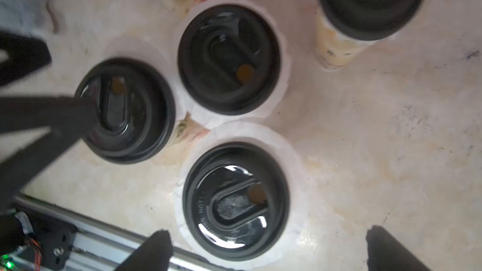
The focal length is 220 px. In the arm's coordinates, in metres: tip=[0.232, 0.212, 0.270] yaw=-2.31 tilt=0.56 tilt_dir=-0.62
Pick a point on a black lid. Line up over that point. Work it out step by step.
Black lid: pixel (235, 201)
Spot straight below the gripper: (275, 202)
Offset right in the image ≈ -0.030 m
Offset up in the image ≈ -0.001 m
Image right, in the arm's axes = (cos(yaw), sin(yaw)) = (cos(-2.31), sin(-2.31)) = (-0.674, -0.739)
Image up, in the arm's axes = (-sin(yaw), cos(yaw)) = (0.739, -0.674)
Move = offset right · image right + offset up · image up = -0.030 · (-0.674, -0.739) + (-0.001) · (0.739, -0.674) = (0.019, 0.023) m
New position = tip + move = (0.232, 0.212) + (0.019, 0.023) = (0.251, 0.235) m
Distance to move = √(0.019² + 0.023²) = 0.030 m
Already lined up (within 0.02 m)? 0.030 ≥ 0.02, so no
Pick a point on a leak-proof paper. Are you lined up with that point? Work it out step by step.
Leak-proof paper: pixel (285, 149)
Spot straight below the gripper: (275, 202)
Offset right in the image ≈ 0.008 m
Offset up in the image ≈ 0.037 m
Image right, in the arm's axes = (cos(yaw), sin(yaw)) = (cos(-2.31), sin(-2.31)) = (-0.674, -0.739)
Image up, in the arm's axes = (-sin(yaw), cos(yaw)) = (0.739, -0.674)
Move = offset right · image right + offset up · image up = 0.008 · (-0.674, -0.739) + 0.037 · (0.739, -0.674) = (0.022, -0.031) m
New position = tip + move = (0.232, 0.212) + (0.022, -0.031) = (0.254, 0.181) m
Distance to move = √(0.022² + (-0.031)²) = 0.038 m
Lined up (within 0.02 m)? 0.038 ≥ 0.02, so no
